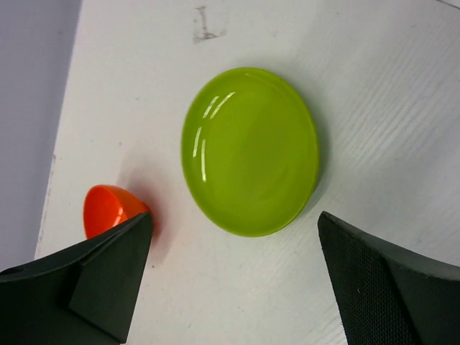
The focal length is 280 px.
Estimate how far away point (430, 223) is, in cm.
18.6
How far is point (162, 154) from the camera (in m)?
0.34
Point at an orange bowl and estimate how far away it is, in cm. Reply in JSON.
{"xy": [108, 208], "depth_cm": 37.3}
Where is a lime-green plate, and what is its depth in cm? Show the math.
Position in the image: (250, 151)
Edges: (250, 67), (250, 236)
Apparent size = 236 - 67 = 169 px
Actual size ≈ 14.6 cm
Distance from the camera = focal length · actual size / apparent size = 280 · 14.6 / 169 = 24.2 cm
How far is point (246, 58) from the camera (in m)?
0.26
